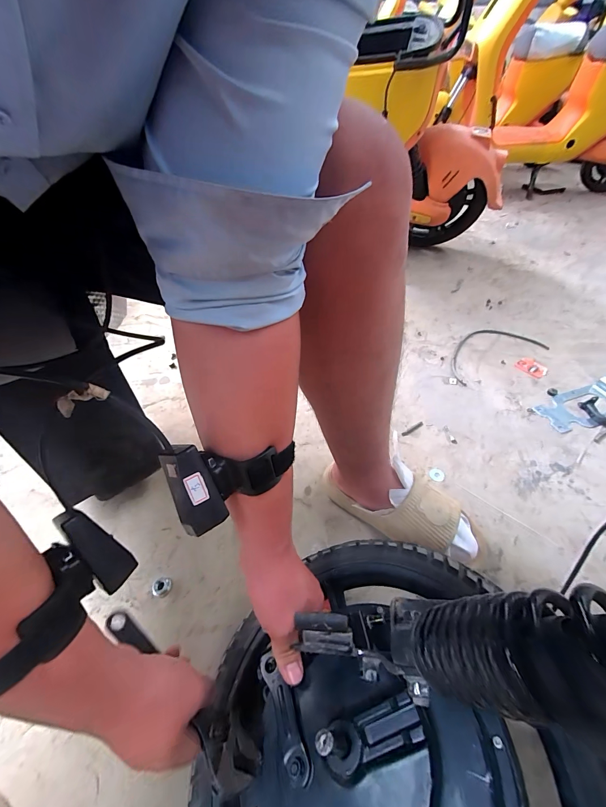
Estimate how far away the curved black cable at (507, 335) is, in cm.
90.6
